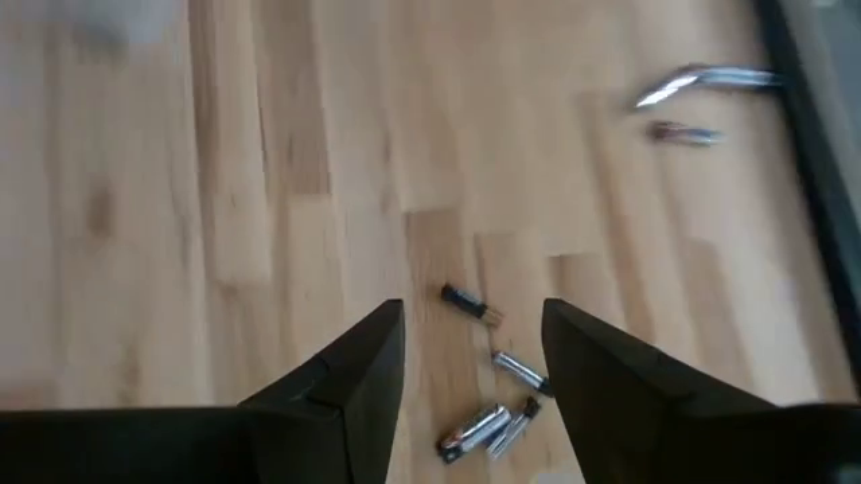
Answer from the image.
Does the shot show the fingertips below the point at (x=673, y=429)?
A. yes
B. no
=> B
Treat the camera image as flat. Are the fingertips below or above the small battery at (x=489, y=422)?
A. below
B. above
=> B
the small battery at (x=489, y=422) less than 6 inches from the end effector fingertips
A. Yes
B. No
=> B
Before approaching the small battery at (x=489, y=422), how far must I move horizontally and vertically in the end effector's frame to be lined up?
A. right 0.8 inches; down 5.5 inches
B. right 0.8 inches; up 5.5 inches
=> A
